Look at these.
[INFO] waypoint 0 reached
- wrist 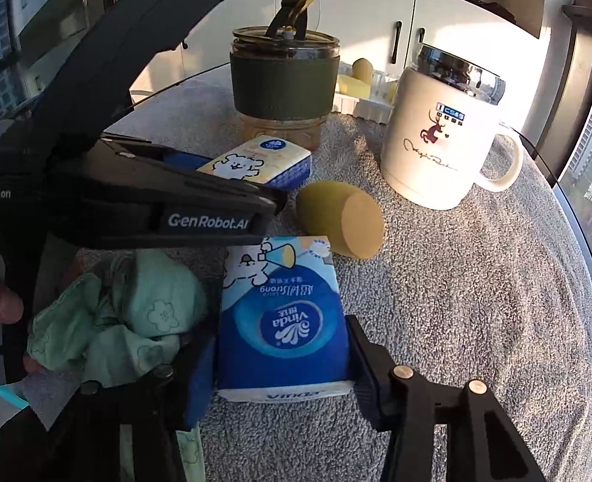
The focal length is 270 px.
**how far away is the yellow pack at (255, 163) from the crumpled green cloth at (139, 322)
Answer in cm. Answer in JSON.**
{"value_cm": 12.2}

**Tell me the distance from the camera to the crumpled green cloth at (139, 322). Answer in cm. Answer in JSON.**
{"value_cm": 8.8}

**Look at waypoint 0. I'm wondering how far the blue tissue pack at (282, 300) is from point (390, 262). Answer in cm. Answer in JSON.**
{"value_cm": 8.4}

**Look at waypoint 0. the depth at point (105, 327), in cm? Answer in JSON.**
{"value_cm": 8.7}

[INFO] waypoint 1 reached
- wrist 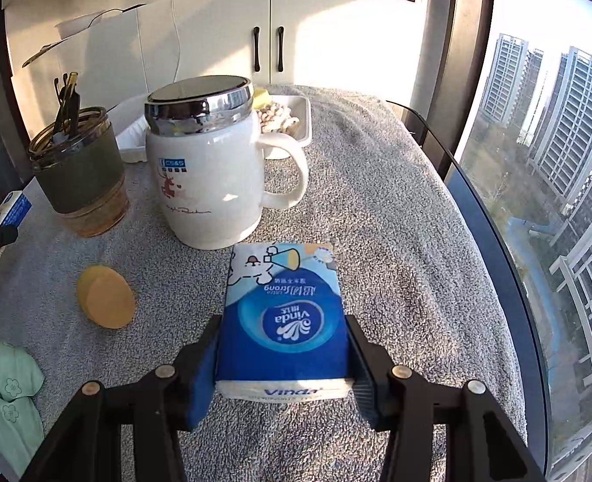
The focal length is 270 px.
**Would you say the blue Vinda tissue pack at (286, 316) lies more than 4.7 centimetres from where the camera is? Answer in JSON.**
{"value": true}

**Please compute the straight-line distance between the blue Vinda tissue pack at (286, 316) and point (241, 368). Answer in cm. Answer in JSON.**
{"value_cm": 2.6}

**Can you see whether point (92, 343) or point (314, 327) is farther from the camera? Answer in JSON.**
{"value": "point (92, 343)"}

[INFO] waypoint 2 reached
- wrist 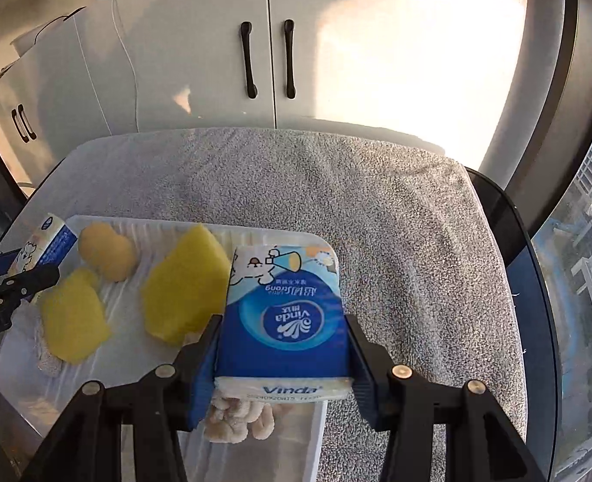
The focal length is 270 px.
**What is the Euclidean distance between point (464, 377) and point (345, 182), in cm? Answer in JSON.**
{"value_cm": 21.2}

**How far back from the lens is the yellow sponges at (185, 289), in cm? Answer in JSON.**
{"value_cm": 14.4}

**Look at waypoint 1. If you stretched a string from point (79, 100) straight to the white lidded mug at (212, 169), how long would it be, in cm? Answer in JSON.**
{"value_cm": 16.3}

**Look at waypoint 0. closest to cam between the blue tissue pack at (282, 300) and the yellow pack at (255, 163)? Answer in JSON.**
{"value": "blue tissue pack"}

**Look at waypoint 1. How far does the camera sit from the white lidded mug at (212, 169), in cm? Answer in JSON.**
{"value_cm": 15.5}

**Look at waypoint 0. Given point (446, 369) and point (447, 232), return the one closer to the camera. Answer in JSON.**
{"value": "point (446, 369)"}

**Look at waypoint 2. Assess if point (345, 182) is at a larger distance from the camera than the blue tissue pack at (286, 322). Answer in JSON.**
{"value": true}

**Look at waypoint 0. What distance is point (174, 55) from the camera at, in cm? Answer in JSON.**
{"value_cm": 74.8}

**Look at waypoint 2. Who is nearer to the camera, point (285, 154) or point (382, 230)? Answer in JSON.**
{"value": "point (382, 230)"}

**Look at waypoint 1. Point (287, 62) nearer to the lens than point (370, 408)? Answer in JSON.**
{"value": false}

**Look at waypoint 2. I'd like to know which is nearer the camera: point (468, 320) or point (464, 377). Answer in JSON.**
{"value": "point (464, 377)"}

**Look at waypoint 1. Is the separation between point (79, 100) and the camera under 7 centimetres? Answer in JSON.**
{"value": false}

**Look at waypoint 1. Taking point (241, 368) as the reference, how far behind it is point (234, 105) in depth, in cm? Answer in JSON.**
{"value_cm": 5.9}

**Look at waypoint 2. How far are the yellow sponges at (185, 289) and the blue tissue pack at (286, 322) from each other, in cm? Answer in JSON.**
{"value_cm": 7.8}

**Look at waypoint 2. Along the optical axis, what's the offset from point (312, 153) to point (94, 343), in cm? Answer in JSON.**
{"value_cm": -15.1}

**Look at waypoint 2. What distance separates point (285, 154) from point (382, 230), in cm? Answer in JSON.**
{"value_cm": 14.9}

